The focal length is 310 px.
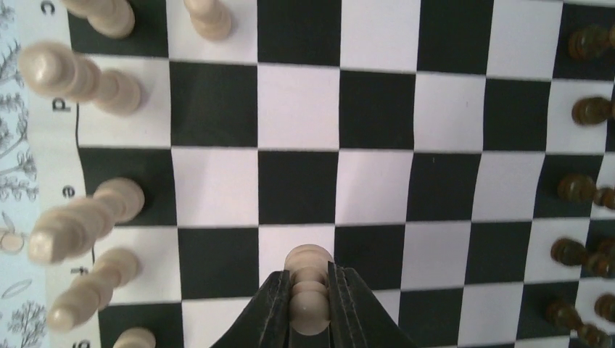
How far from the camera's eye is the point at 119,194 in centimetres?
12.3

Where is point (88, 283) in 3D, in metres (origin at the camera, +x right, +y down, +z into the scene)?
(-0.082, 0.039, 0.114)

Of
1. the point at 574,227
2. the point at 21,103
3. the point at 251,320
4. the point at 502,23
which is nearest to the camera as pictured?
the point at 251,320

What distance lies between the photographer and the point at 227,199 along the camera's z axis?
143 millimetres

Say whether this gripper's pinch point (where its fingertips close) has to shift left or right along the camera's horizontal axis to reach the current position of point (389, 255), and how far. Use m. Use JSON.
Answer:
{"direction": "right", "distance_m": 0.040}

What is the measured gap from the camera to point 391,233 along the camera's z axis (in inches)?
6.22

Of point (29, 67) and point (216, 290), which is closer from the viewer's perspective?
point (29, 67)

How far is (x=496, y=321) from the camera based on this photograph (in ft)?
0.578

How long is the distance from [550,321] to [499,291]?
0.039 meters

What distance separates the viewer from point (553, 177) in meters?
0.166

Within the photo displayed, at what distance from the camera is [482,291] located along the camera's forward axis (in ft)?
0.563

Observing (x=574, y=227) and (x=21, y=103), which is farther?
(x=574, y=227)

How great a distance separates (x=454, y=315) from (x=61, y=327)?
7.06 inches

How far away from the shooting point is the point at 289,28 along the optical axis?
0.443 ft

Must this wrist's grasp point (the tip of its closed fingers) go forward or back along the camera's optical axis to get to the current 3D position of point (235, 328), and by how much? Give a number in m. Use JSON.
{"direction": "back", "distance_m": 0.035}

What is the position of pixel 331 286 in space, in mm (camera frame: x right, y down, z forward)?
(6, 29, 83)

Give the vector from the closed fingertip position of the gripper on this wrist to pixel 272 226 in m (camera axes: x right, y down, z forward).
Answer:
(-0.019, -0.010, 0.053)

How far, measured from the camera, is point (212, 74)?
0.438ft

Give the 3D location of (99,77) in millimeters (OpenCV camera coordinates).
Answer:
(-68, -32, 101)

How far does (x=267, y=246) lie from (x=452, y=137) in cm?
10.5

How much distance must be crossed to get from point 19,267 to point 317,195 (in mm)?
136

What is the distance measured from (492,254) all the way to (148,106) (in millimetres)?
187

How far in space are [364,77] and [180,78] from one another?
8.1cm

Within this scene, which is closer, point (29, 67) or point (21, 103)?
point (29, 67)

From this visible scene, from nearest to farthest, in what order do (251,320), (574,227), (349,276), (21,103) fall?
(251,320), (349,276), (21,103), (574,227)

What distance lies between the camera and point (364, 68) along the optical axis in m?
0.143

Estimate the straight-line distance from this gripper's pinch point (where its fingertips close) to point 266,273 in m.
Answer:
0.063
